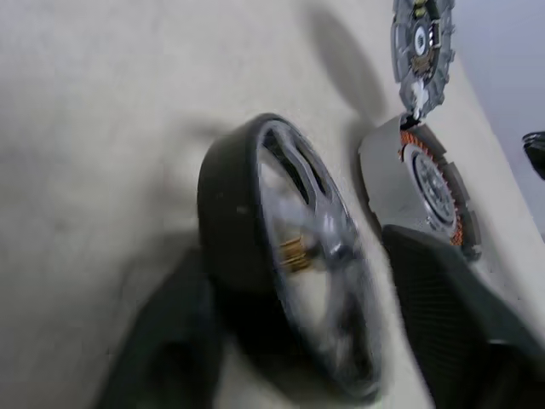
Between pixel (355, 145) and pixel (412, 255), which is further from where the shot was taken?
pixel (355, 145)
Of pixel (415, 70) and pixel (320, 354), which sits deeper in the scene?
pixel (415, 70)
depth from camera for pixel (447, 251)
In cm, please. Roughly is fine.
7 cm
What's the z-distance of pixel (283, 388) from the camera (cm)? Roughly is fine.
7 cm
